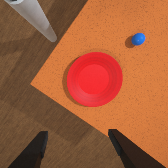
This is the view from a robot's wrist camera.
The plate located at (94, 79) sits 0.314 metres from the gripper's fingertips.
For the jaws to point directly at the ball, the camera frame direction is up.
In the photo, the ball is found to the right of the gripper.
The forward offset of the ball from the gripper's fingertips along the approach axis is 0.270 metres.
